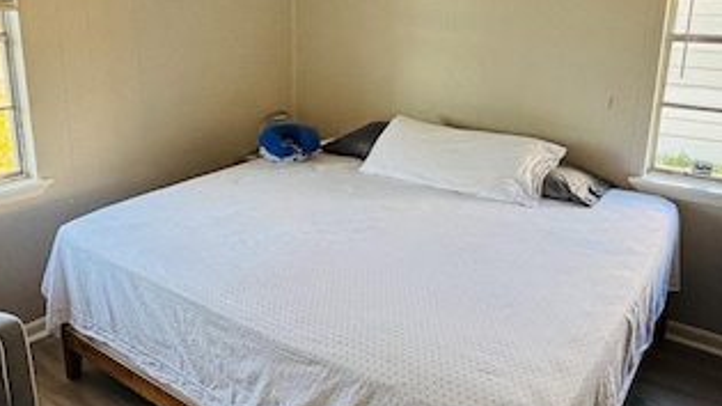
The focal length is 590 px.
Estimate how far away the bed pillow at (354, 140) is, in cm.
350.0
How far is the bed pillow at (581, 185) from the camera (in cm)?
271.1
